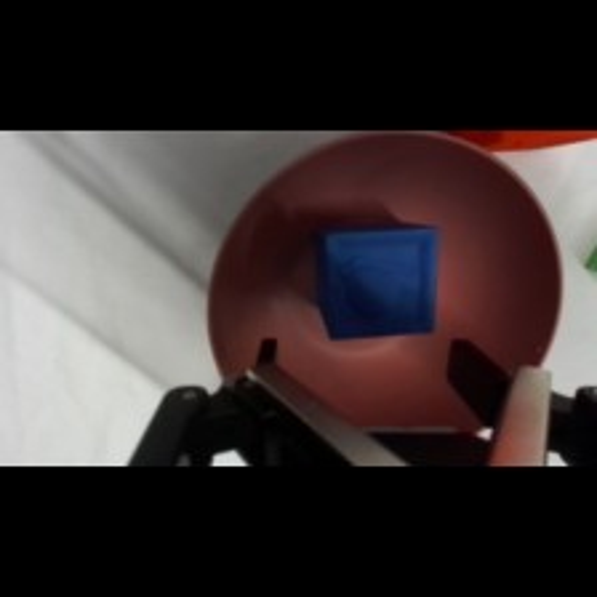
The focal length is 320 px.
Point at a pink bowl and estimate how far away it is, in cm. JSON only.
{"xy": [499, 273], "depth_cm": 18.0}
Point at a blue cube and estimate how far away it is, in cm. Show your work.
Position in the image: (369, 283)
Opposite edges: (375, 229), (383, 333)
Apparent size = sqrt((383 - 375)^2 + (333 - 229)^2) = 104 px
Real size: about 5.0 cm
Depth = focal length * real size / apparent size = 320 * 5.0 / 104 = 15.4 cm
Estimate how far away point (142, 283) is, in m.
0.21
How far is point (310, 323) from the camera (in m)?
0.21
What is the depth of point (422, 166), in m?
0.15
